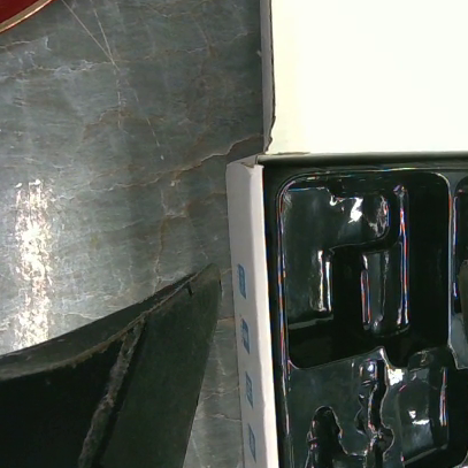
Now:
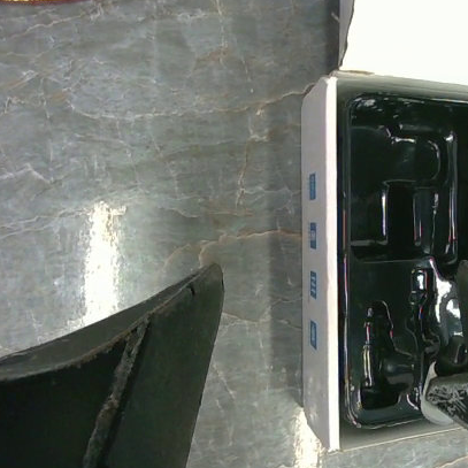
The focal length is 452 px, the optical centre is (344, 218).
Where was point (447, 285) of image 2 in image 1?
[400, 373]
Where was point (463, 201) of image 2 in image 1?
[416, 266]
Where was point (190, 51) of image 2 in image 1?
[76, 115]
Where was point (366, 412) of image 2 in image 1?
out of view
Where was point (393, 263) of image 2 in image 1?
[338, 363]
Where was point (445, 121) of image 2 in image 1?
[395, 178]
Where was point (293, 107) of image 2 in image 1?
[216, 172]
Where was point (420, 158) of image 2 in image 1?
[367, 218]
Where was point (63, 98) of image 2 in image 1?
out of view
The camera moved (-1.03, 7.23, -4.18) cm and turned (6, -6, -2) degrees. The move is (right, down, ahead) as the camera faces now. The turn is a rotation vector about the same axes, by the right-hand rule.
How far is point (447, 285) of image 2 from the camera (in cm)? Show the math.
Match in image 1: (400, 373)
Lens distortion: small
With the camera's turn undone = (400, 373) rotated by (-6, 6, 2) degrees = (446, 434)
Shift in y = 434 − 285 = 149 px
Pixels from centre = 434 − 218 = 216 px
Depth = (focal length × move down − pixels from centre × move ahead) ÷ shift = (452 × 7.23 − 216 × (-4.18)) ÷ 149 = (3267.96 − (-902.88)) ÷ 149 = 4170.84 ÷ 149 = 28.0 cm
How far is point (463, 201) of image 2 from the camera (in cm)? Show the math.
Match in image 1: (416, 266)
Lens distortion: small
With the camera's turn undone = (416, 266) rotated by (-6, 6, 2) degrees = (465, 320)
Shift in y = 320 − 201 = 119 px
Pixels from centre = 320 − 218 = 102 px
Depth = (focal length × move down − pixels from centre × move ahead) ÷ shift = (452 × 7.23 − 102 × (-4.18)) ÷ 119 = (3267.96 − (-426.36)) ÷ 119 = 3694.32 ÷ 119 = 31.0 cm
